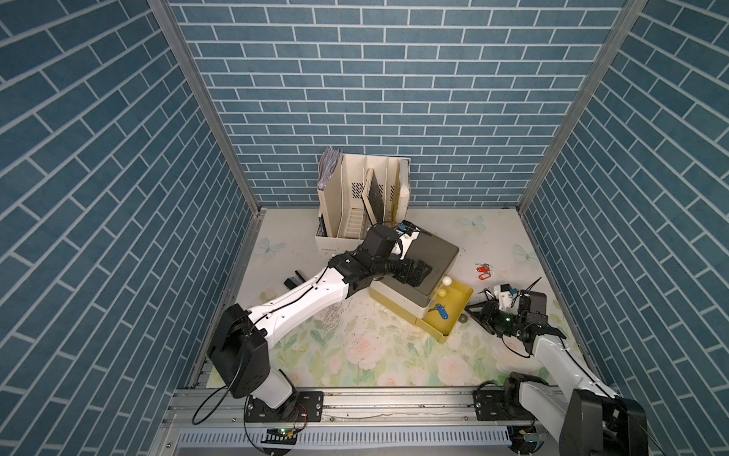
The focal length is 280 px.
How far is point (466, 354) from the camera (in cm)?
84.8
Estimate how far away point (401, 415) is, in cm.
74.5
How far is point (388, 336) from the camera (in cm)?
87.9
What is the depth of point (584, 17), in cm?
74.4
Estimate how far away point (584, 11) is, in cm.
73.5
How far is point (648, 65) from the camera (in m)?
0.692
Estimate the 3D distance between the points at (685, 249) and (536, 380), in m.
0.430
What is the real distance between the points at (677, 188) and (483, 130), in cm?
54.0
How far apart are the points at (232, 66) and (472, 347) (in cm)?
111.2
